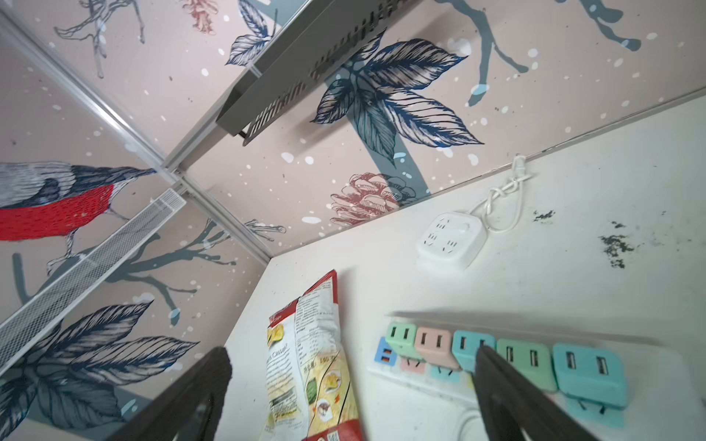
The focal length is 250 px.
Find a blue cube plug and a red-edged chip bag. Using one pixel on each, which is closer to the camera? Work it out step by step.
Blue cube plug: pixel (587, 368), depth ≈ 18.8 cm
Red-edged chip bag: pixel (310, 389), depth ≈ 36.8 cm
Compare the depths: 18.8 < 36.8
Closer: blue cube plug
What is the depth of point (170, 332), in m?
0.657
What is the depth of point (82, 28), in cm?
55.9
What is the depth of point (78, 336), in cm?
52.9
